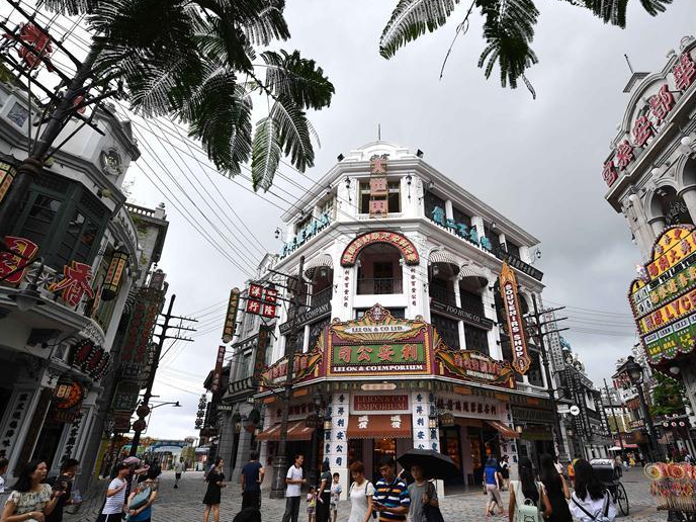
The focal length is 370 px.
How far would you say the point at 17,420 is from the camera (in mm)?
12042

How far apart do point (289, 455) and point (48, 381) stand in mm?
12695

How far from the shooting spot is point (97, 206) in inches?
538

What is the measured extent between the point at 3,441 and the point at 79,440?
6.56 metres

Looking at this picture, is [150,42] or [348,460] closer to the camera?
[150,42]

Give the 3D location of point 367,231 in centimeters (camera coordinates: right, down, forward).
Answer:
(127, -167, 2119)

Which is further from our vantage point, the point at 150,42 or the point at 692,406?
the point at 692,406

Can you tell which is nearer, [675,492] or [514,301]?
[675,492]

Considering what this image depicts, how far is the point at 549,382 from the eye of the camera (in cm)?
1962

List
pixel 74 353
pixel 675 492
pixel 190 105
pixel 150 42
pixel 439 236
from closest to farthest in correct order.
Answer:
pixel 150 42 → pixel 190 105 → pixel 675 492 → pixel 74 353 → pixel 439 236

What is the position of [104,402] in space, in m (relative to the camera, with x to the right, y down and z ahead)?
(-13.58, 8.06, 21.97)

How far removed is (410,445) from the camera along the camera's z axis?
1719 centimetres

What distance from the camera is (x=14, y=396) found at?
12.4m

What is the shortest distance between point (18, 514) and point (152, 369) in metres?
13.3

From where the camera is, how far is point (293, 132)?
169 inches

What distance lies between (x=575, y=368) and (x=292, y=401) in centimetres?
3137

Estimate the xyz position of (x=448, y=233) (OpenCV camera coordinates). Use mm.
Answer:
(6261, -1663, 21980)

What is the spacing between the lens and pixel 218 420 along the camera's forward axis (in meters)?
30.9

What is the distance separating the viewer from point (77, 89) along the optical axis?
429cm

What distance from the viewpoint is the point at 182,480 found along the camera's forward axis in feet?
107

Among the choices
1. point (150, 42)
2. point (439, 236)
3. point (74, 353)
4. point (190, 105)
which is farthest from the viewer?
point (439, 236)

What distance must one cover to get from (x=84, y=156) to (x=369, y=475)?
58.4 ft

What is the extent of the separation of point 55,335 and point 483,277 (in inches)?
816
